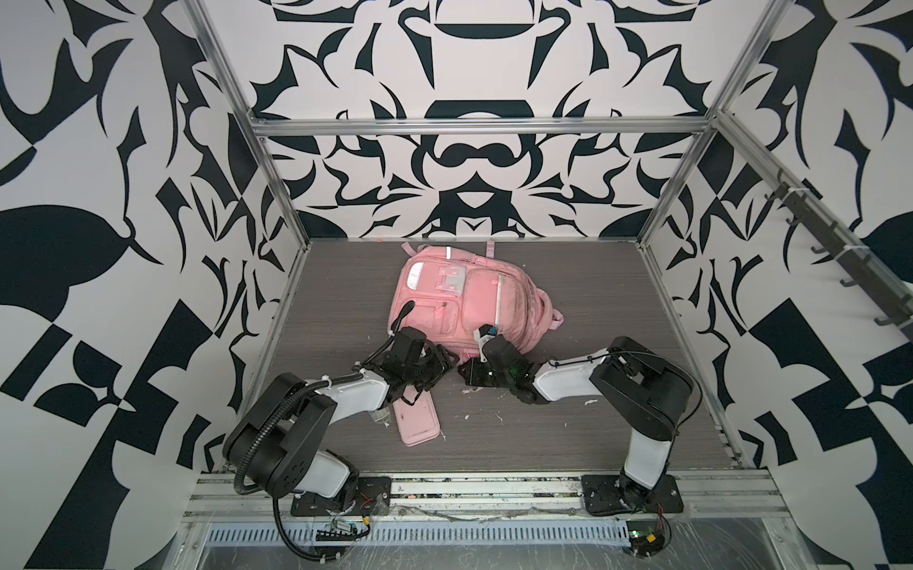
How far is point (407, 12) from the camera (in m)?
0.77
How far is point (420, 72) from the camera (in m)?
0.87
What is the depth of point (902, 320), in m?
0.52
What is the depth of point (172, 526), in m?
0.72
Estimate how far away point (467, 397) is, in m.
0.90
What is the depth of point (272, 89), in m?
0.88
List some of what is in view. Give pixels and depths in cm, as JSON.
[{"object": "white slotted cable duct", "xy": [557, 532], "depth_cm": 71.8}, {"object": "black coat hook rail", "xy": [861, 270], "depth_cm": 56.0}]
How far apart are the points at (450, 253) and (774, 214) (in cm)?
79.6
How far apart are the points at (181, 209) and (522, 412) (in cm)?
86.7
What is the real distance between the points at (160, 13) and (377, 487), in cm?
102.9
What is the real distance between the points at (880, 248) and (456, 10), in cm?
89.0
